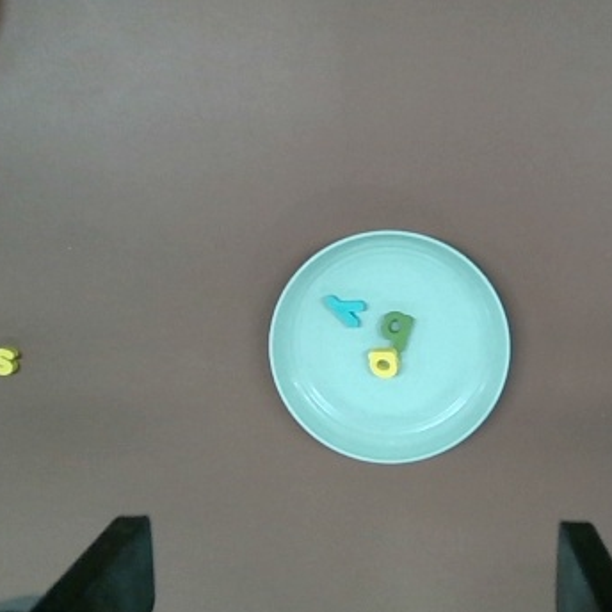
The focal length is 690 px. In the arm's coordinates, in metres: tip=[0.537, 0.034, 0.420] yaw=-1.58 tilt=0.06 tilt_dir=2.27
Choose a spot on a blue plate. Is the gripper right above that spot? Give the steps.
Blue plate: at (385, 394)
Spot straight below the gripper: (411, 280)
Error right in the image ~ -0.024 m
Error up in the image ~ -0.099 m
Image right, in the arm's axes = (cos(yaw), sin(yaw)) = (cos(-1.58), sin(-1.58)) = (-0.009, -1.000)
Image up, in the arm's axes = (-sin(yaw), cos(yaw)) = (1.000, -0.009)
Move = error right * image right + error up * image up = -0.024 * (-0.009, -1.000) + (-0.099) * (1.000, -0.009) = (-0.099, 0.025) m
Goal = tip + move = (0.537, 0.034) + (-0.099, 0.025) = (0.438, 0.059) m
Length of the move = sqrt((-0.099)**2 + 0.025**2) = 0.102 m
Lined up (within 0.02 m)? 0.102 >= 0.02, so no
